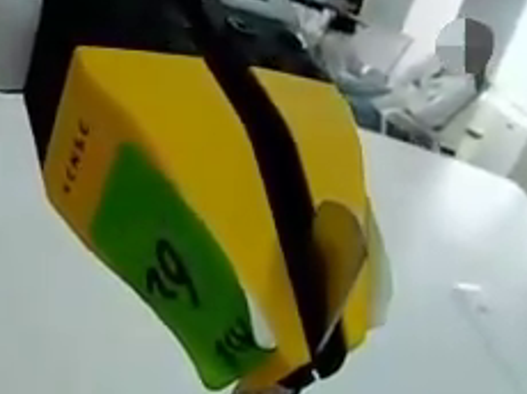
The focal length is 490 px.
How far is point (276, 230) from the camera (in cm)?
6.2
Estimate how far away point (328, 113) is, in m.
0.079
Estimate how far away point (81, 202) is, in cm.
6.8
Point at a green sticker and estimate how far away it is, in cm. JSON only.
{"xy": [147, 234], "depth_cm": 6.2}
